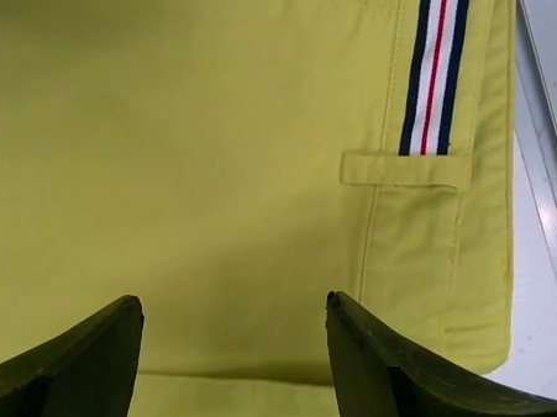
Calculate the distance from the spot at pixel (457, 408) to the spot at pixel (204, 318). Report lengths in mm. Digits only.
199
Calculate the distance from the spot at pixel (151, 8) to the spot at pixel (135, 99). Report lengths in mm. Digits only.
40
Calculate the distance from the spot at pixel (368, 168) to the spot at pixel (200, 135). Report lengths in mm. Digits only.
80
Where along the depth axis is the spot at pixel (457, 408), counting from the camera, in mm? Digits only.
61
